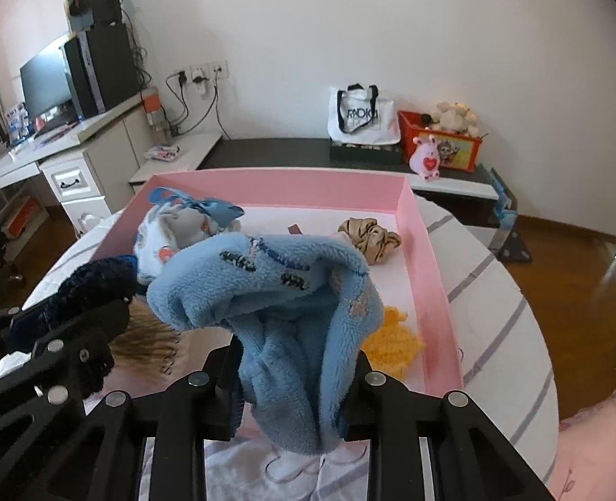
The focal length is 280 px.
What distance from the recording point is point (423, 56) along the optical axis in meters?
0.908

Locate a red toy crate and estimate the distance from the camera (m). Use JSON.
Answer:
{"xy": [441, 144], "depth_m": 0.985}

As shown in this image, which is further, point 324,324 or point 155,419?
point 324,324

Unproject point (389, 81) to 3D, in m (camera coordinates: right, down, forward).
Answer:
(0.373, -0.735, 1.021)

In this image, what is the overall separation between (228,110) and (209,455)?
4.380ft

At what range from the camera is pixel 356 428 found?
0.211 ft

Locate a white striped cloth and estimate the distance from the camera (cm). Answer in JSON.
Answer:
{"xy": [491, 309], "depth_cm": 21.5}

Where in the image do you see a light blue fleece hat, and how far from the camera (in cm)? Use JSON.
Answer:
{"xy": [284, 309], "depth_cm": 8.4}

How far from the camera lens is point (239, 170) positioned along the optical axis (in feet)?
0.943

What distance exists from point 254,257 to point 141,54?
147.9cm

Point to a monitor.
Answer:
(45, 88)

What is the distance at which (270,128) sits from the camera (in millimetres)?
1228

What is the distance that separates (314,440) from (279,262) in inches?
2.41

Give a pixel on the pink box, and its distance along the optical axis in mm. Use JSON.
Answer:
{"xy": [428, 277], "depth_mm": 205}

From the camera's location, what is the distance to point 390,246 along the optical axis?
0.247 meters

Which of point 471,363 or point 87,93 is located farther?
point 87,93

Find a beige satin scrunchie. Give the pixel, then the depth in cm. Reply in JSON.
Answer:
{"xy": [371, 234], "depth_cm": 23.7}

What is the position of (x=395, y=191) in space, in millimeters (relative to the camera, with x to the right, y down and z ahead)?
(97, -65, 292)

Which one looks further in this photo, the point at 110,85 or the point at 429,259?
the point at 110,85

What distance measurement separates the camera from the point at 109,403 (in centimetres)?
5.5

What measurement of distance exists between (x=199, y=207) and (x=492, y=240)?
1.368 meters

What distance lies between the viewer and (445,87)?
3.257 feet

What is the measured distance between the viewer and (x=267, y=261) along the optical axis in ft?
0.233
